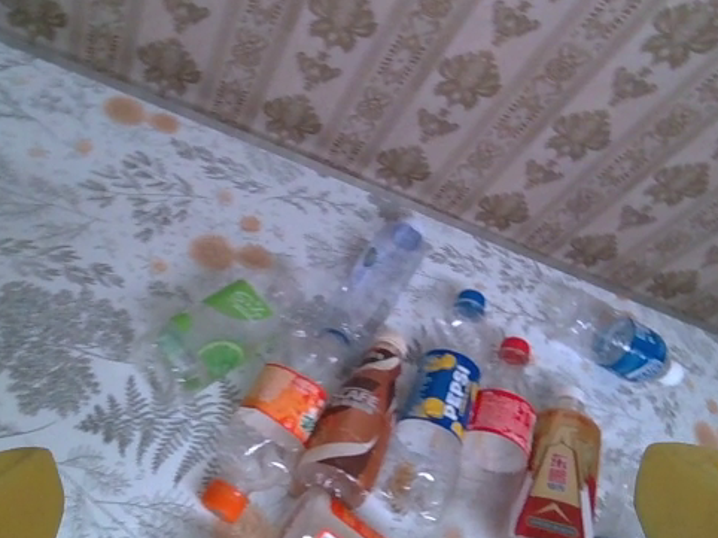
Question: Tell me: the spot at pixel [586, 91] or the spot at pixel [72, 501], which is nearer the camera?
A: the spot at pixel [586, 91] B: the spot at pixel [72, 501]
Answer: B: the spot at pixel [72, 501]

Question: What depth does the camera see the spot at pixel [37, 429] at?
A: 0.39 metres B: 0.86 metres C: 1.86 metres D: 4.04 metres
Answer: A: 0.39 metres

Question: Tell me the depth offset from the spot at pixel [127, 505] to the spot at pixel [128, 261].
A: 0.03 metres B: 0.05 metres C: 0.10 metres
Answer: C: 0.10 metres

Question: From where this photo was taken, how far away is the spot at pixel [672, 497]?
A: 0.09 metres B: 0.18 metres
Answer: A: 0.09 metres

